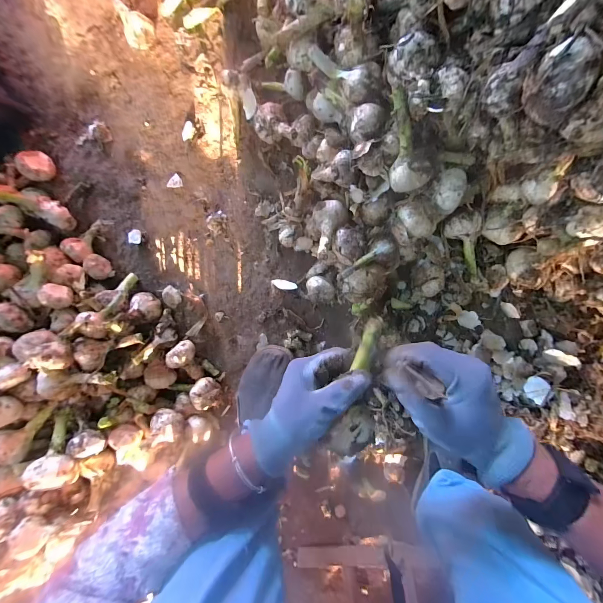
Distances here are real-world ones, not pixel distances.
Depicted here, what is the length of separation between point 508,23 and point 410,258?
0.254m

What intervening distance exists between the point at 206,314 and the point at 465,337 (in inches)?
17.32

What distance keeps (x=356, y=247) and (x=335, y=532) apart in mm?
526

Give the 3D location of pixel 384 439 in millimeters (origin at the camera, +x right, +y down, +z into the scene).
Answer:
(142, 235, 495)

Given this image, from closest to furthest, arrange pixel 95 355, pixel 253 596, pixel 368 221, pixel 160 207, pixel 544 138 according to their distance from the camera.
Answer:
pixel 253 596, pixel 544 138, pixel 368 221, pixel 95 355, pixel 160 207

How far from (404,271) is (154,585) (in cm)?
45.6

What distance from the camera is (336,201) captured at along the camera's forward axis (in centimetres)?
40.8

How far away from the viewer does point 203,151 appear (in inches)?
20.16

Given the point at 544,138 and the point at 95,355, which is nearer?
the point at 544,138

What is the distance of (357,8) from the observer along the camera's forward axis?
0.290m

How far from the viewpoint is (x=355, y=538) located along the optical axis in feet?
1.777

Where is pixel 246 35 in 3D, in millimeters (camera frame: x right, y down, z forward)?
(-90, -436, 477)

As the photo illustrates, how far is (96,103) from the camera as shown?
0.532 meters

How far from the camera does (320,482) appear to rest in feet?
1.801

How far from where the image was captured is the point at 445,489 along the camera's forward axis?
403mm

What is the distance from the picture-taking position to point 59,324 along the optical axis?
0.480 m

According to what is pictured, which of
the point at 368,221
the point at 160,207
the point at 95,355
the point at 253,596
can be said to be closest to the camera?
the point at 253,596

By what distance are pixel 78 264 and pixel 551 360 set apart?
798 millimetres

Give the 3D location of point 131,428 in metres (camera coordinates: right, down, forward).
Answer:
(-0.281, 0.209, 0.481)

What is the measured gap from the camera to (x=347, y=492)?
538mm

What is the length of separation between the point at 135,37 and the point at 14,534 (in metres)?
0.758

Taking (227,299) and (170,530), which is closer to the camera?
(170,530)
